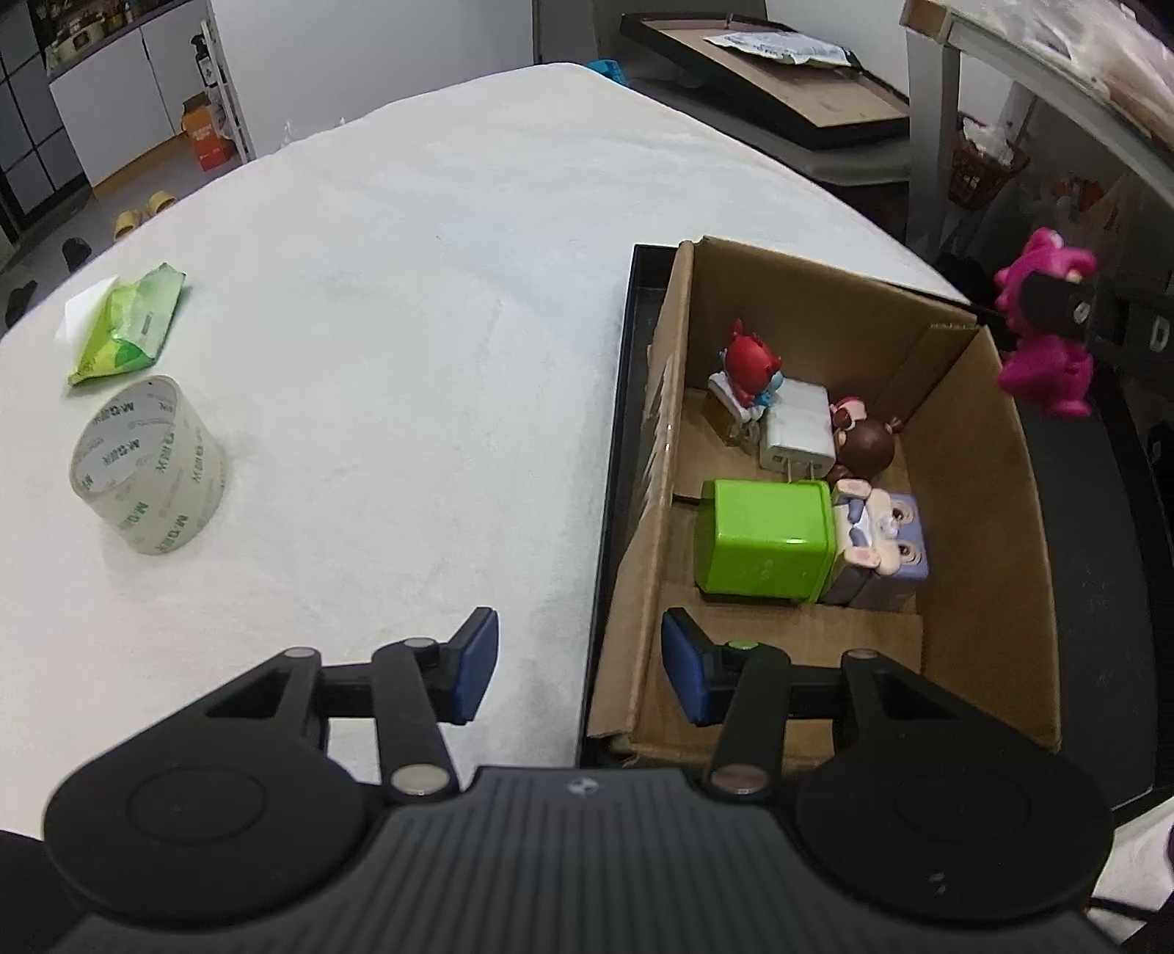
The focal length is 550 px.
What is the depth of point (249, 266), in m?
0.36
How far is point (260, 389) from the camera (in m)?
0.29
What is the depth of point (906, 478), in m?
0.26
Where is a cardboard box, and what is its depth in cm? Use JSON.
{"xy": [980, 624], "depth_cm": 17.4}
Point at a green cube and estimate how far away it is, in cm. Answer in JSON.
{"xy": [764, 538], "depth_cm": 19.7}
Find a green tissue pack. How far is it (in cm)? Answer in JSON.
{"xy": [132, 319], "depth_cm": 29.4}
